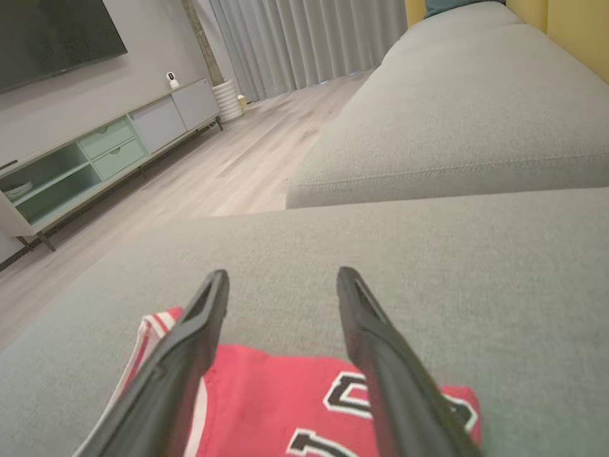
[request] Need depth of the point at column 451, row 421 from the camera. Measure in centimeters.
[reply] The point at column 451, row 421 appears at a camera distance of 5.7 centimeters.
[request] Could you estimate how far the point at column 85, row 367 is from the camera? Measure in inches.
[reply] The point at column 85, row 367 lies at roughly 10.8 inches from the camera.
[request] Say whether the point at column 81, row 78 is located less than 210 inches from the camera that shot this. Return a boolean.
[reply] True
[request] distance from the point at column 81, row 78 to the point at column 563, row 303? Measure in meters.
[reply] The straight-line distance between the point at column 81, row 78 and the point at column 563, row 303 is 2.910 meters.
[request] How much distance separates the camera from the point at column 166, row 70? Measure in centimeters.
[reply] Relative to the camera, the point at column 166, row 70 sits at a depth of 289.1 centimeters.
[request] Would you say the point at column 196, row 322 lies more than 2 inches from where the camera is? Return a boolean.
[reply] True
